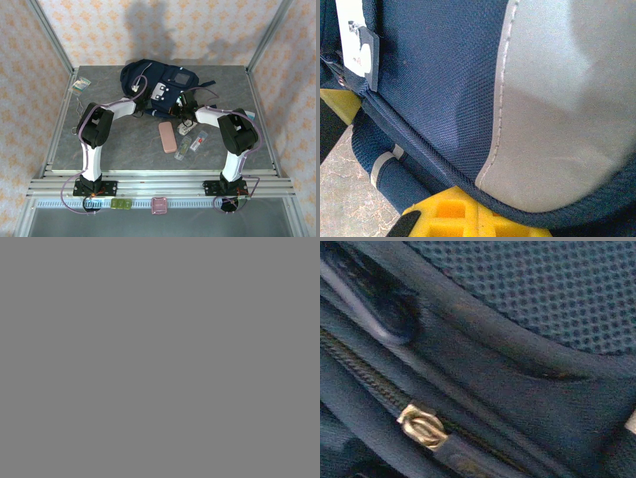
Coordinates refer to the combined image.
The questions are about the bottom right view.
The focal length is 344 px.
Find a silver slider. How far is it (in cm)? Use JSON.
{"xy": [422, 426], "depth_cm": 8.6}
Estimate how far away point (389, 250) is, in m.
0.067
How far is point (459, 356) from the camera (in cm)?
8.8
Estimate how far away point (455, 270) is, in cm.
6.8
